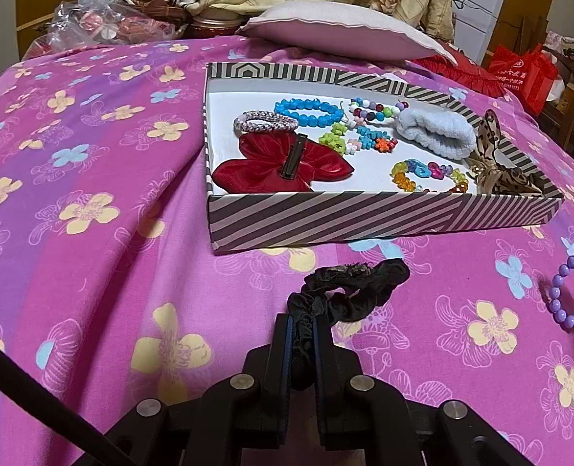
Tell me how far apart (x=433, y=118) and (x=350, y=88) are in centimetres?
11.4

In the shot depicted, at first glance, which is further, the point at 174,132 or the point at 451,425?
the point at 174,132

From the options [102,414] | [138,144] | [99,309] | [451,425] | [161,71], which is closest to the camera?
[451,425]

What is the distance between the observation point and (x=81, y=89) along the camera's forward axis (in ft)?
1.017

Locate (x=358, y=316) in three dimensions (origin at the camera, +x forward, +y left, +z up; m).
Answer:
(0.130, -0.032, -0.038)

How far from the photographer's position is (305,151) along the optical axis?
20.2cm

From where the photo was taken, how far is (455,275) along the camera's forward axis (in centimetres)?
16.3

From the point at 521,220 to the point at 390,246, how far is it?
0.149m

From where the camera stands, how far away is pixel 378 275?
0.125m

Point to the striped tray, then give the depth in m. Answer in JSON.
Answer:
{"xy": [353, 220], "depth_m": 0.151}

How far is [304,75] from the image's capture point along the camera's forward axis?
0.302 metres

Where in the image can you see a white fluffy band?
(436, 132)

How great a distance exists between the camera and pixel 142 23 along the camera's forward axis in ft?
1.951

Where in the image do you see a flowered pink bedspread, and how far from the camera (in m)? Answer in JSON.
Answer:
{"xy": [59, 212], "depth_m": 0.159}

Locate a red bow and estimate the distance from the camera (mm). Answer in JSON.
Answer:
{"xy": [284, 164], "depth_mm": 176}

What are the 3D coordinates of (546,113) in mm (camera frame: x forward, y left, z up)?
(845, -1091, 533)

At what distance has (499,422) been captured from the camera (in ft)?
0.319

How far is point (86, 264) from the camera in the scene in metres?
0.136

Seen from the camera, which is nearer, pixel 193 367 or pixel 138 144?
pixel 193 367

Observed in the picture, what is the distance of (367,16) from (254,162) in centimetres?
49.3

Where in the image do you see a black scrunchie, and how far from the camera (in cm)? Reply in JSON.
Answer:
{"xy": [353, 288], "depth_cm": 12.5}

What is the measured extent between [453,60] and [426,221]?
541mm
